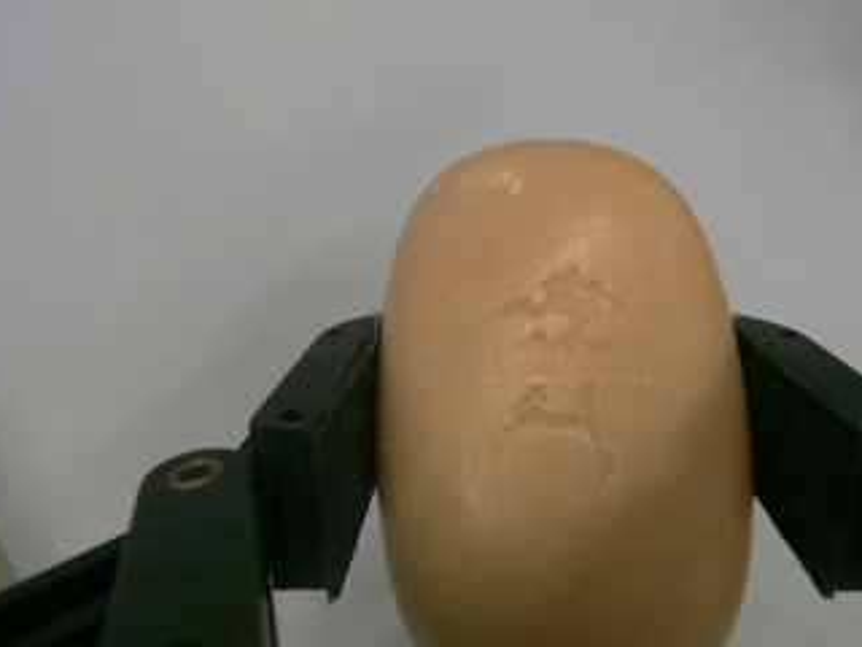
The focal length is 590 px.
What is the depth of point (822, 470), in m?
0.072
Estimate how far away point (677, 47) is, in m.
0.236
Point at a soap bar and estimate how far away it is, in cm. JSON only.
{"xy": [567, 451], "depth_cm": 7.3}
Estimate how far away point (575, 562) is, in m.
0.070
